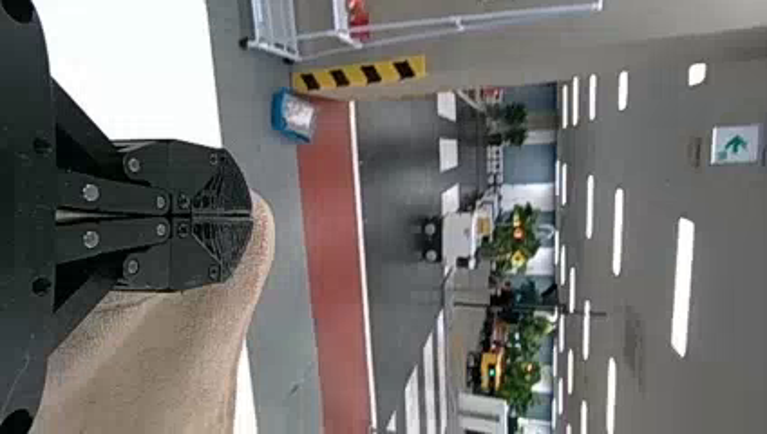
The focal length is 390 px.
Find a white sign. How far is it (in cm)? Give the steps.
Position in the image: (737, 147)
Edges: (736, 127), (736, 163)
Apparent size = 163 - 127 = 36 px
True size ≈ 22.1 cm
Depth = focal length · true size / apparent size = 390 · 22.1 / 36 = 239.4 cm
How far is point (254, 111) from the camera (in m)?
1.95
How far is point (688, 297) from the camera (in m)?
3.43
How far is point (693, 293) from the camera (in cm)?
333.0
